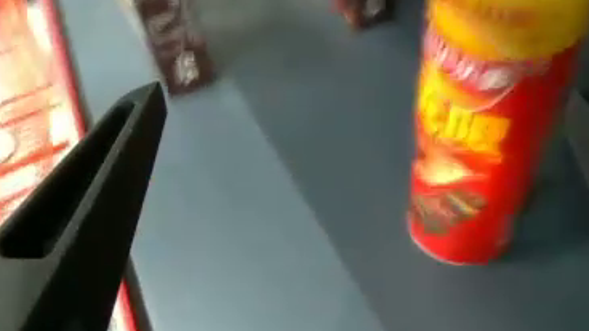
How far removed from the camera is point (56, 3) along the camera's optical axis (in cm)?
59.8

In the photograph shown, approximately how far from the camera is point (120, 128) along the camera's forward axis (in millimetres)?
109

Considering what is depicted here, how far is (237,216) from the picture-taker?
0.39 metres

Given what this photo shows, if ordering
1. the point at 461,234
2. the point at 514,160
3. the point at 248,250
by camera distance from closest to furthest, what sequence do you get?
the point at 514,160, the point at 461,234, the point at 248,250

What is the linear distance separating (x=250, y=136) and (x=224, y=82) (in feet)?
0.25

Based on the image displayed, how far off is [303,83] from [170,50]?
120 millimetres

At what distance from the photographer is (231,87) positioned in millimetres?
479

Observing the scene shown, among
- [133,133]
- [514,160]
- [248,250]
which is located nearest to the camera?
[133,133]

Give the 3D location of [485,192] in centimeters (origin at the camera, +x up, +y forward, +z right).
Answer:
(-1.4, 27.1, 10.0)

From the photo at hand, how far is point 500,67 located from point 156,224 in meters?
0.28

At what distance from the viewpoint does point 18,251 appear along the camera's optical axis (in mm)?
84

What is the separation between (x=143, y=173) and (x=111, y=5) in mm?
535

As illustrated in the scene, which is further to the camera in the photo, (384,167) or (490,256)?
(384,167)

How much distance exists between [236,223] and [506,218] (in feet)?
0.61

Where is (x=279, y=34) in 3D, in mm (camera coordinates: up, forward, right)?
(132, 520, -15)

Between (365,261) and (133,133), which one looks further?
(365,261)

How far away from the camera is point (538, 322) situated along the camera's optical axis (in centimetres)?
31.6

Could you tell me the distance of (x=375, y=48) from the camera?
19.36 inches

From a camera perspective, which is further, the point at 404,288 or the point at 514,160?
the point at 404,288

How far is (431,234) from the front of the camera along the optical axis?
32.8 centimetres

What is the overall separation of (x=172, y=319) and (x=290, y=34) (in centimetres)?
29.3

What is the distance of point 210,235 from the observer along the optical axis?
0.38 metres

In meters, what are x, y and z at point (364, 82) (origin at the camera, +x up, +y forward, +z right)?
(0.075, 0.465, 0.063)
